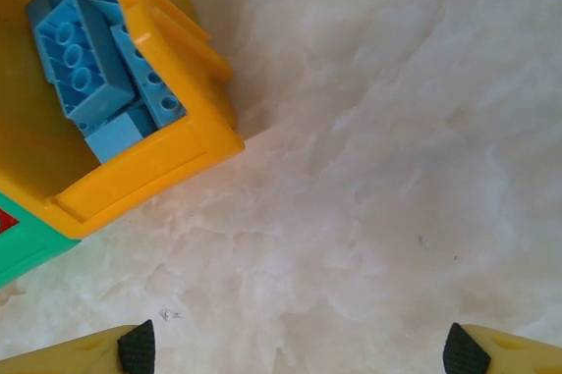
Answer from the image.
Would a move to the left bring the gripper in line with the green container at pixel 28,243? yes
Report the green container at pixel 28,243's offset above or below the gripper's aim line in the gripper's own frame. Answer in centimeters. The gripper's vertical error to the green container at pixel 28,243, expressed in its own frame, is 5.0 cm down.
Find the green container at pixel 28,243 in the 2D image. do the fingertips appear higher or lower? The fingertips are lower in the 2D image.
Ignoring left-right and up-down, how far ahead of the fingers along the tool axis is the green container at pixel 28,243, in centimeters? Projected onto the approach axis, the distance from the fingertips to the green container at pixel 28,243 comes to 12.4 cm.
